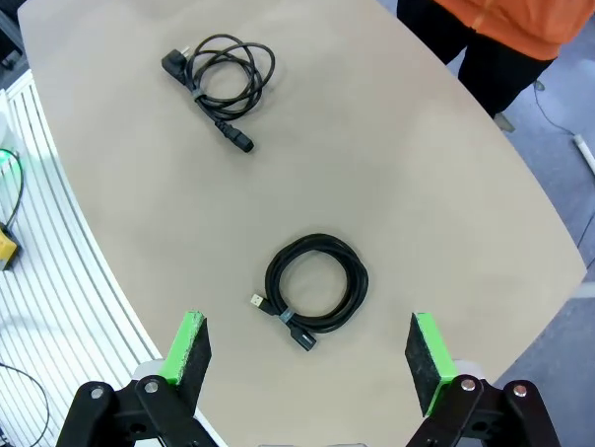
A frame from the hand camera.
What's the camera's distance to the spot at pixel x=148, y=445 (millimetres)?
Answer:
Around 501 mm.
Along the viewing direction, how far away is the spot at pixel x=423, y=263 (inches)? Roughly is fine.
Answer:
Approximately 18 in.
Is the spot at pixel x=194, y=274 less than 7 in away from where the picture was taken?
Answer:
no
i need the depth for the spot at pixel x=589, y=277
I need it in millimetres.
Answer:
Looks like 1321 mm.
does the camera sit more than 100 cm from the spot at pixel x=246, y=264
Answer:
no
